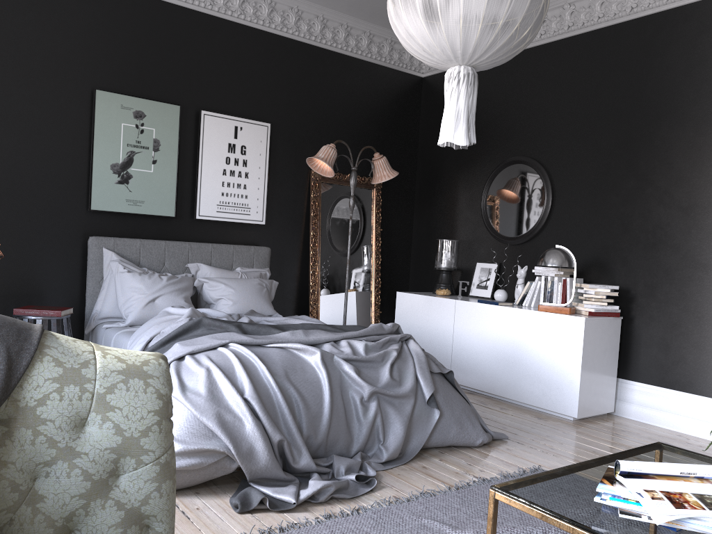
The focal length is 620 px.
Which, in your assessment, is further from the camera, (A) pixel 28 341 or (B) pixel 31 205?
(B) pixel 31 205

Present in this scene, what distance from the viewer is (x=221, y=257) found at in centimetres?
608

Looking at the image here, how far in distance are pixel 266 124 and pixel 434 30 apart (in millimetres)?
3834

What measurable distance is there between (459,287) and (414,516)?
14.0ft

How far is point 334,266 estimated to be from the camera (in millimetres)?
6959

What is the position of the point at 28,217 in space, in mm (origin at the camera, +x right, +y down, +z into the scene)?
(-2766, -523, 5201)

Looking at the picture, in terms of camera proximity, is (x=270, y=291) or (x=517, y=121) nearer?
(x=270, y=291)

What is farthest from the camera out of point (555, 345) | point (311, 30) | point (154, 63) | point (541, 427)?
point (311, 30)

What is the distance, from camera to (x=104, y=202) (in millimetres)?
5508

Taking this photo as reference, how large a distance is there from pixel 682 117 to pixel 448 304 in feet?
8.75

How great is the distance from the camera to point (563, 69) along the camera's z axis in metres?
6.05

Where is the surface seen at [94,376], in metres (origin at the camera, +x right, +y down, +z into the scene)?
(-0.74, 0.27, 1.74)

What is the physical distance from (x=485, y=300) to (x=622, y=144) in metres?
1.86

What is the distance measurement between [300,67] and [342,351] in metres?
3.79

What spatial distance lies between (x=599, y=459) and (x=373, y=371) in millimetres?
1870

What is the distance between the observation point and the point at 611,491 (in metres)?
1.83

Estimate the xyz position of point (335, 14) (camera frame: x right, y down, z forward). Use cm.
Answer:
(-22, -289, 673)

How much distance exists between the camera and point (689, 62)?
5.08m

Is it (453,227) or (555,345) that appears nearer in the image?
(555,345)

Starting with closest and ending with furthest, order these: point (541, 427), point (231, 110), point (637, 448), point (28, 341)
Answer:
1. point (28, 341)
2. point (637, 448)
3. point (541, 427)
4. point (231, 110)

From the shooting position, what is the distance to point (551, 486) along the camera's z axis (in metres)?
2.06

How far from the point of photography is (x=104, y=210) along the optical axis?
5515 mm

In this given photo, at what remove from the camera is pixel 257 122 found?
20.8 feet
